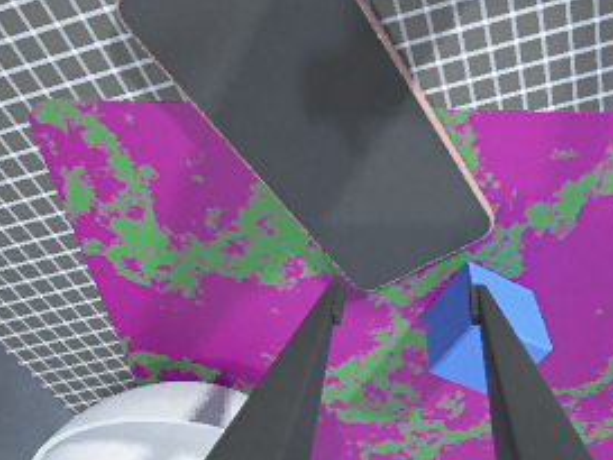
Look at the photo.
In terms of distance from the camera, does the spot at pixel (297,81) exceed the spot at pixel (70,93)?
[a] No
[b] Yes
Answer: [a]
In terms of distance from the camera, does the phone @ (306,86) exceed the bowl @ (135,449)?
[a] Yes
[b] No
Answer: [b]
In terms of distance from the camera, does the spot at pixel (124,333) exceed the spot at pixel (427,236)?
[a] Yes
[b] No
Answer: [a]
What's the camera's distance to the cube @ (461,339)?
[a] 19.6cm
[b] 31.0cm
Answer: [a]
